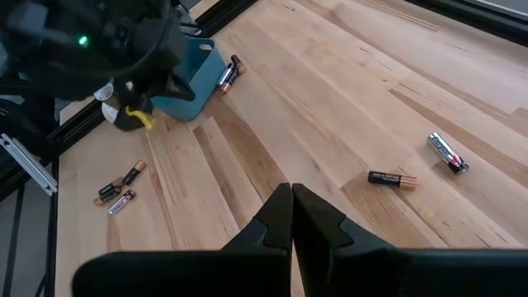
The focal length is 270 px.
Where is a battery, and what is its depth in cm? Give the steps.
Pixel: (455, 162)
Edge pixels: (429, 135), (464, 172)
Apparent size = sqrt((464 - 429)^2 + (172 - 135)^2) = 51 px
Actual size: about 5.1 cm
Depth = focal length * actual size / apparent size = 270 * 5.1 / 51 = 27.0 cm
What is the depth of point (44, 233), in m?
0.49
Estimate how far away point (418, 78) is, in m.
0.35
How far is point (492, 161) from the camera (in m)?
0.27
